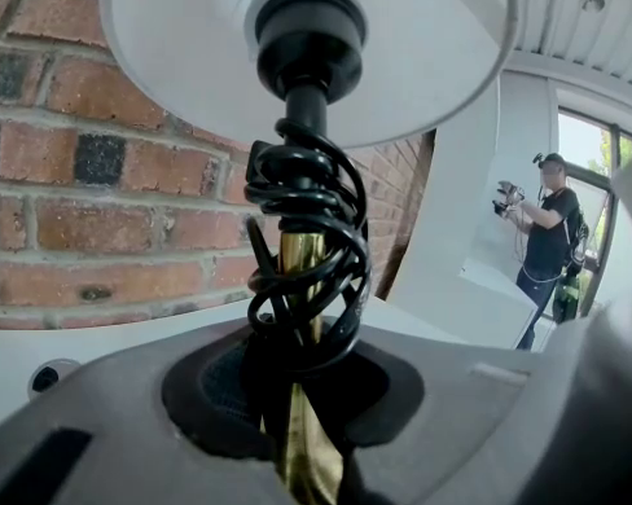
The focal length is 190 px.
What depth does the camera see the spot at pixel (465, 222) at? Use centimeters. The depth is 70.6 centimeters.
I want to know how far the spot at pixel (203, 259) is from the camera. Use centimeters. It's 21.3 centimeters away.
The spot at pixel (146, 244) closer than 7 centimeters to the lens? no
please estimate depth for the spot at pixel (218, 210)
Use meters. Close to 0.202 meters.
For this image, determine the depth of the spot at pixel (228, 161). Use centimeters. The spot at pixel (228, 161) sits about 18.6 centimeters away.
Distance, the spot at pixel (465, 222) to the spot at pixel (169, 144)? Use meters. ~0.939 meters
